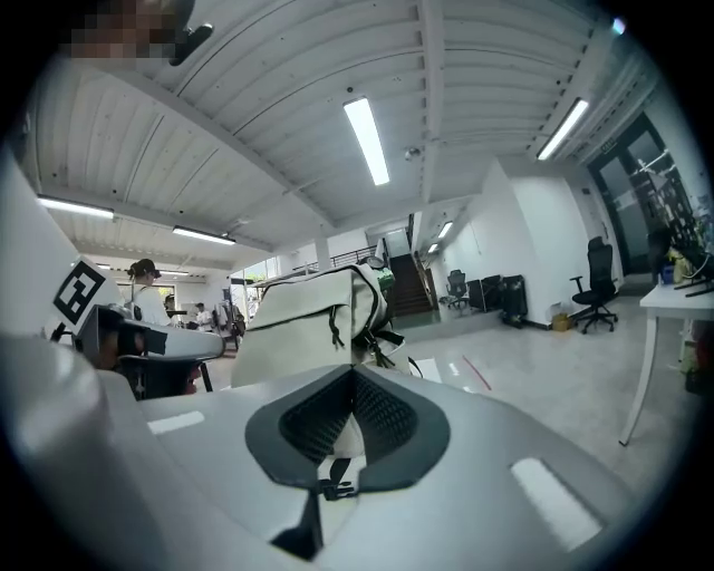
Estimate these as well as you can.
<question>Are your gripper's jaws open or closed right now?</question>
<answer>The tips of my jaws look close together at the far end, but I can't tell for sure whether they're fully closed.</answer>
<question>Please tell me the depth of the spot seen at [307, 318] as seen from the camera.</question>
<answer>0.28 meters</answer>
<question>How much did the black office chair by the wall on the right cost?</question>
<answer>Can't tell from the photo.</answer>
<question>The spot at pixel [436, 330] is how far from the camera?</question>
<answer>3.03 meters</answer>
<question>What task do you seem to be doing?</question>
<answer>I seem to be reaching toward or handling a pale fabric bag with dark straps, though the exact goal isn't clear.</answer>
